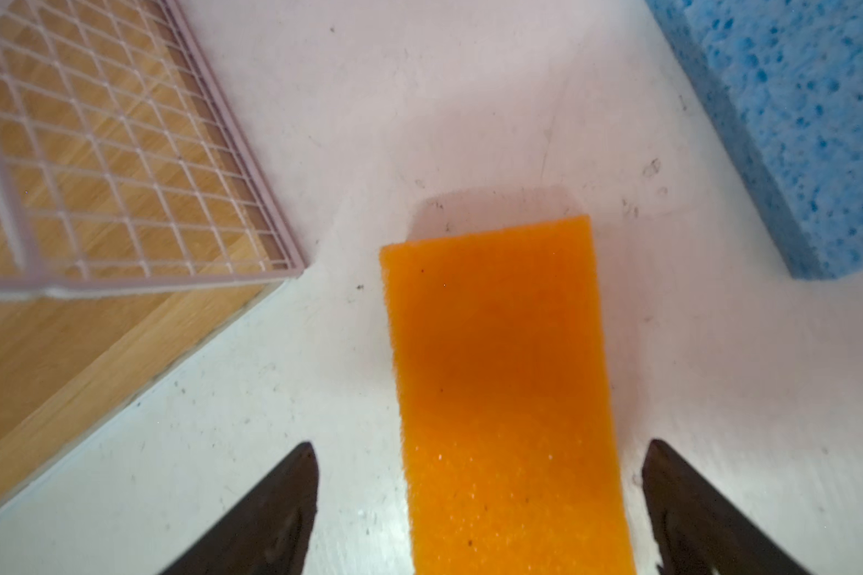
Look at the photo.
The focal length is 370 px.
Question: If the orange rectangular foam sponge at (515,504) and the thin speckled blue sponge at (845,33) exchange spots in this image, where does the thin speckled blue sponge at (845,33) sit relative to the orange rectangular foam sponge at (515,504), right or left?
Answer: left

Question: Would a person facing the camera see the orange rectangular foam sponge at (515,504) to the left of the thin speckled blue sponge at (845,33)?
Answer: no

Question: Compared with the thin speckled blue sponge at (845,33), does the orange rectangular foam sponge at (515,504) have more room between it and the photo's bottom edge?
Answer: no

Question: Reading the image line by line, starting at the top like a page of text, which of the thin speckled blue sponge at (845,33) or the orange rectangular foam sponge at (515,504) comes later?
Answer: the orange rectangular foam sponge

